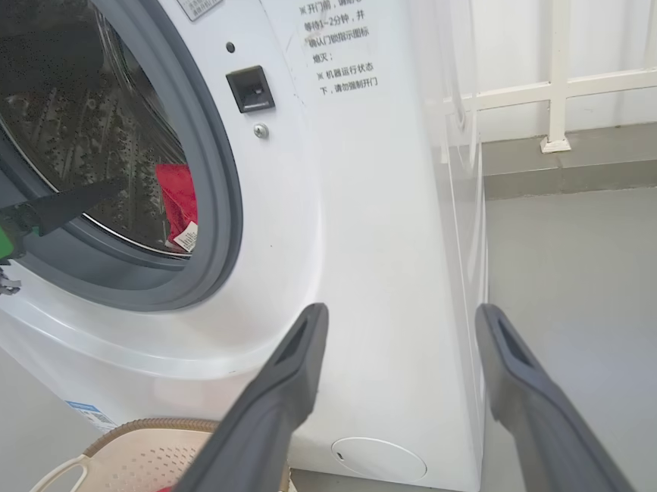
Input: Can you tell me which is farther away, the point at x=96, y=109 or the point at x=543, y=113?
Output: the point at x=543, y=113
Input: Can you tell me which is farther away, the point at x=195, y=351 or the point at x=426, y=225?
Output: the point at x=195, y=351
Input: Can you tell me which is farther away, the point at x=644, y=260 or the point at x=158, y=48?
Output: the point at x=644, y=260
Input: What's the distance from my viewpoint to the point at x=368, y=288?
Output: 24 centimetres
